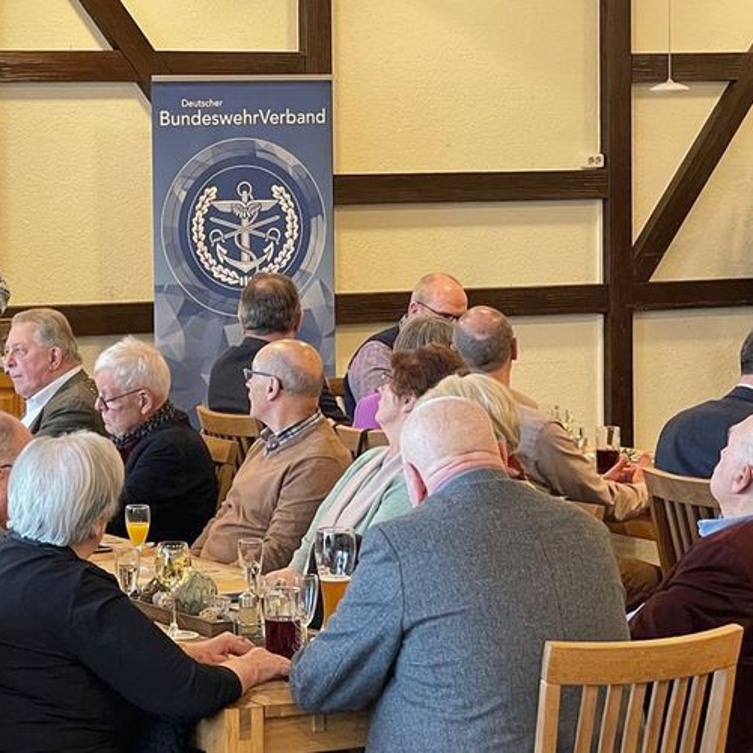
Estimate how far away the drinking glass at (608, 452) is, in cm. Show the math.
Opposite edges: (605, 425), (605, 473)
Real size ≈ 16.5 cm
Size in pixels = 473 - 425 = 48 px
Focal length ≈ 1840 px
Depth = focal length × real size / size in pixels = 1840 × 16.5 / 48 = 632.5 cm
